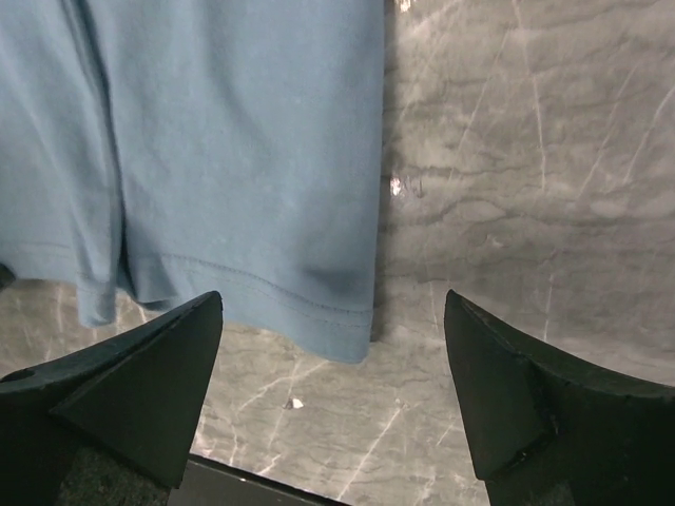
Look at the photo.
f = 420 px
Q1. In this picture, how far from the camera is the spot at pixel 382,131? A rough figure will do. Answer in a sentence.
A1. The z-distance from the camera to the spot at pixel 382,131 is 15 centimeters.

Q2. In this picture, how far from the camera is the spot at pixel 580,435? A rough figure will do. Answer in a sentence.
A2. The z-distance from the camera to the spot at pixel 580,435 is 6 centimeters.

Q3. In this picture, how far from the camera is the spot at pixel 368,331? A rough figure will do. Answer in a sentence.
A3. The z-distance from the camera to the spot at pixel 368,331 is 17 centimeters.

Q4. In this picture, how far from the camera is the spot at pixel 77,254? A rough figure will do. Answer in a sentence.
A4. The z-distance from the camera to the spot at pixel 77,254 is 20 centimeters.

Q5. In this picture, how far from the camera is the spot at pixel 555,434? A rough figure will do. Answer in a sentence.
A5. The z-distance from the camera to the spot at pixel 555,434 is 7 centimeters.

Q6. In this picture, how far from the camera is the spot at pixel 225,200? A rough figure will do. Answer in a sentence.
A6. The z-distance from the camera to the spot at pixel 225,200 is 18 centimeters.

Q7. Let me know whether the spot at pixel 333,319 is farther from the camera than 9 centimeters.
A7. Yep.

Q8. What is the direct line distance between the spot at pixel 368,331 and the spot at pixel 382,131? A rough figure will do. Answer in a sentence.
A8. The direct distance between the spot at pixel 368,331 and the spot at pixel 382,131 works out to 8 centimeters.

